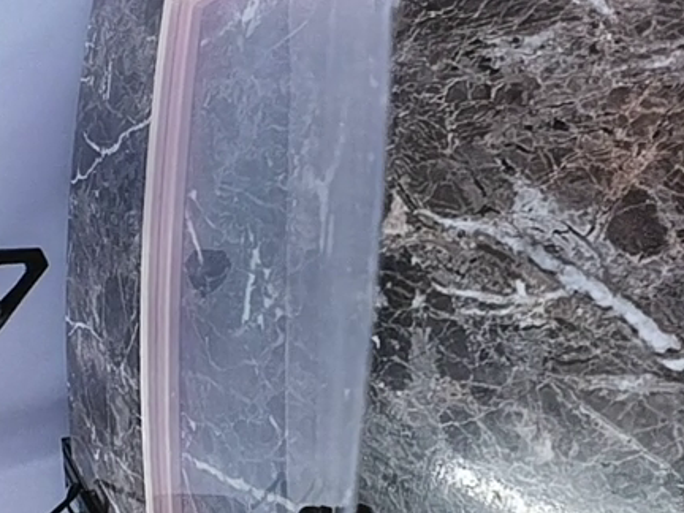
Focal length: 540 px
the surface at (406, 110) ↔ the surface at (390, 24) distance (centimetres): 3.4
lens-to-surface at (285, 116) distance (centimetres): 23.0
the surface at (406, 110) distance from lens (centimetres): 18.3
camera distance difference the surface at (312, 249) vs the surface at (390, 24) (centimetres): 3.1
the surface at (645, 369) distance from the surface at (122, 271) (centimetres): 38.5
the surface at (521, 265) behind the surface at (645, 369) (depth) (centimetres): 2.9
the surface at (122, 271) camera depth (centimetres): 41.1
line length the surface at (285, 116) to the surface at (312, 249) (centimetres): 6.1
